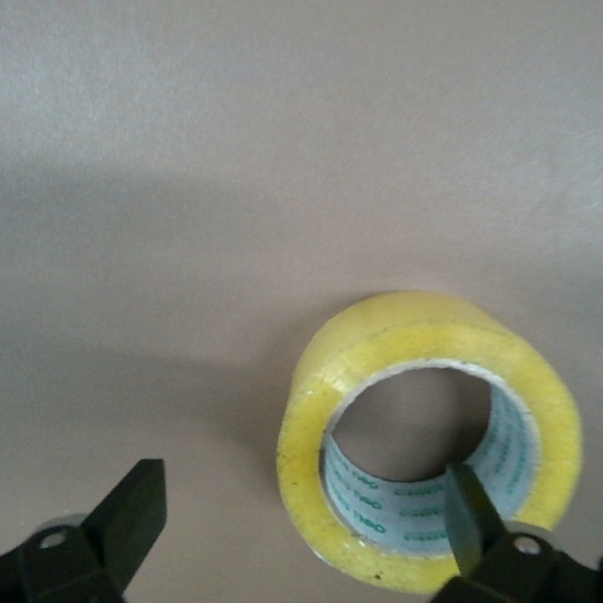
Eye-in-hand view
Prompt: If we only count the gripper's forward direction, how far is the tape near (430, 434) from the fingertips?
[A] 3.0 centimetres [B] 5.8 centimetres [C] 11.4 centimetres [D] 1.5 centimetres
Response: [B]

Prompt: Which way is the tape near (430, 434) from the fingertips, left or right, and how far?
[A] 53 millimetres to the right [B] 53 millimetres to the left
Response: [A]

